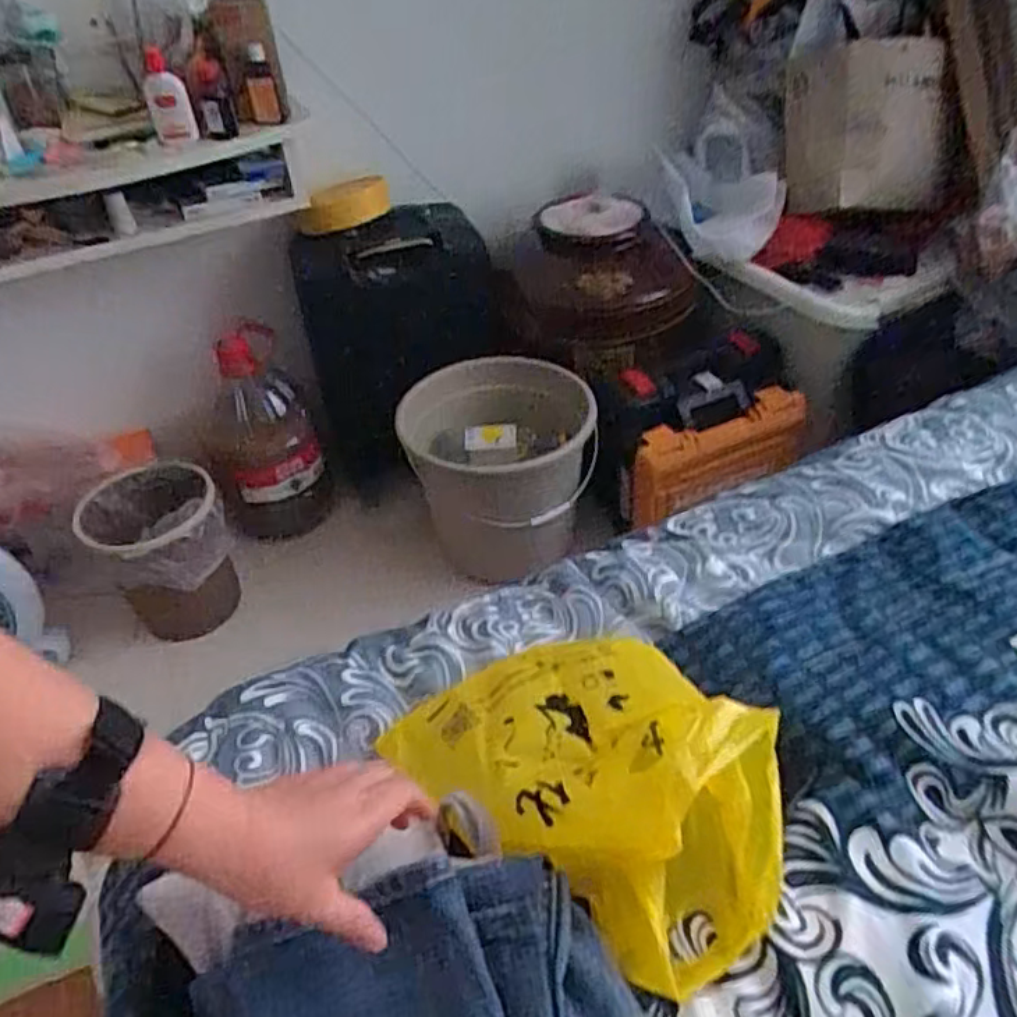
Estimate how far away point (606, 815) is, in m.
0.499
